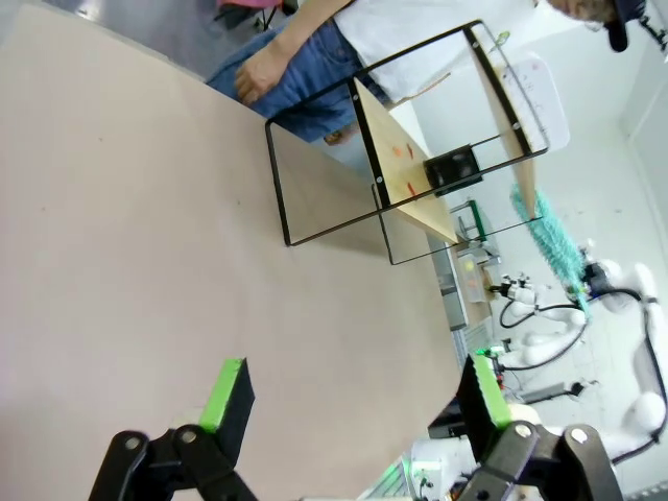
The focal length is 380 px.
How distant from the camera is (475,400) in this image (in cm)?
11.3

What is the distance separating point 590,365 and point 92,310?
12.440ft

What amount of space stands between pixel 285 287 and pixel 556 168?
3.557 m

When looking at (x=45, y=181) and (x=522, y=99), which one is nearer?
(x=45, y=181)

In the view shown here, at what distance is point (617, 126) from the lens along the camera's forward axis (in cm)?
280.5

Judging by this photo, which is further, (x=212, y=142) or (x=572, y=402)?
(x=572, y=402)

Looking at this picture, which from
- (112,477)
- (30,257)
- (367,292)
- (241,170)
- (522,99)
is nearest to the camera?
(112,477)

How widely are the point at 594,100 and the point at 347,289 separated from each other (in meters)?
3.060

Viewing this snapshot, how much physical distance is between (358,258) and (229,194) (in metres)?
0.331

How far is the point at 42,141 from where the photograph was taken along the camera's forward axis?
0.799 feet

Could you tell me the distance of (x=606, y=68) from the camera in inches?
78.65

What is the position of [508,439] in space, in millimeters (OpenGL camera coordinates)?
(45, -48, -83)

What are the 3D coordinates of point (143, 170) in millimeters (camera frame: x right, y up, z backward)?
(-191, 86, -340)

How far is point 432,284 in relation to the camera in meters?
1.109

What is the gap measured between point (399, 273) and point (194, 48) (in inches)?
71.57

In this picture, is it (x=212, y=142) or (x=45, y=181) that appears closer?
(x=45, y=181)

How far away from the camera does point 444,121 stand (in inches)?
99.54

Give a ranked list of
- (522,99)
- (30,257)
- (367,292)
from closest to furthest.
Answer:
(30,257)
(522,99)
(367,292)

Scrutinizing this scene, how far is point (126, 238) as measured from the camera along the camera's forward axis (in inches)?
12.05

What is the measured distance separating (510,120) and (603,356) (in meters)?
3.510

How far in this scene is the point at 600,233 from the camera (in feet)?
9.545

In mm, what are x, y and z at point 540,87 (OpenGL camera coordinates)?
(266, 218, -403)

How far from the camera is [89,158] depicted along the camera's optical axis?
28.6cm
